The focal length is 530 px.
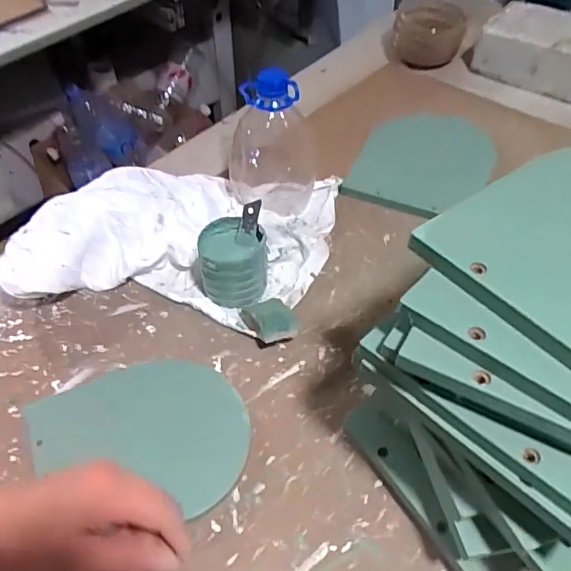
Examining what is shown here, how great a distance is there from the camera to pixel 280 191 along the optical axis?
2.043ft

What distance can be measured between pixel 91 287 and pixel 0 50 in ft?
2.67

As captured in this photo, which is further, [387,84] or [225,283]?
[387,84]

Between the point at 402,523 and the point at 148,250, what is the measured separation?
0.34 meters

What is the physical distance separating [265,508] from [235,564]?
0.04 metres

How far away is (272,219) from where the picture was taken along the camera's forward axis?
0.56 metres

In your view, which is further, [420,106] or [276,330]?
[420,106]

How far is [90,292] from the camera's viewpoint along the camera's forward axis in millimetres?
534

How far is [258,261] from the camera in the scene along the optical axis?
476 millimetres

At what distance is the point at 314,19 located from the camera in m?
1.42

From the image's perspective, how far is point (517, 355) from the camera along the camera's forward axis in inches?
10.35

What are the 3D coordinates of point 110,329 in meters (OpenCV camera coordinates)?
(-0.173, 0.043, 0.505)

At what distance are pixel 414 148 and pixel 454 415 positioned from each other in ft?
1.24

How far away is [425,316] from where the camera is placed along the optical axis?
0.28 meters

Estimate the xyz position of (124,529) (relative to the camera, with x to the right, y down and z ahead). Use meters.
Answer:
(-0.089, 0.135, 0.276)

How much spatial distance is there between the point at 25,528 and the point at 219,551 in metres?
0.15

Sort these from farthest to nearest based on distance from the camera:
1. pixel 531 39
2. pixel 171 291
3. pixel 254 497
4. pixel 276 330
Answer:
1. pixel 531 39
2. pixel 171 291
3. pixel 276 330
4. pixel 254 497

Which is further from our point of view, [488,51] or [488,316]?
[488,51]

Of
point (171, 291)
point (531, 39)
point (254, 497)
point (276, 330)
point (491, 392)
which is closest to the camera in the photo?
point (491, 392)

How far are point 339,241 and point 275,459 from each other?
257mm

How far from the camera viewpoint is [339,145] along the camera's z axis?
0.73m

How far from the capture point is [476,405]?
0.28m

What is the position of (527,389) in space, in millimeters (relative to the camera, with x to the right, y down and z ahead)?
(116, 51, 261)
